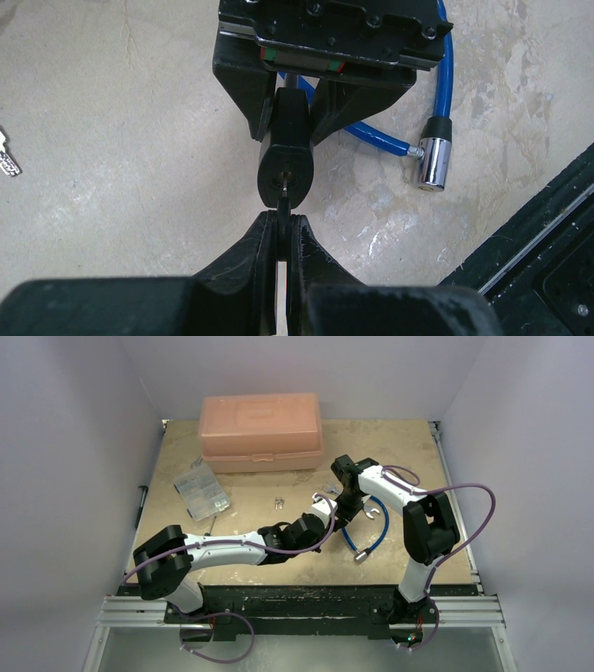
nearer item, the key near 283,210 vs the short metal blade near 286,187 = the key
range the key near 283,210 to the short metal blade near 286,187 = 2.9 cm
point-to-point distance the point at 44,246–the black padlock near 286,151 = 20.1 cm
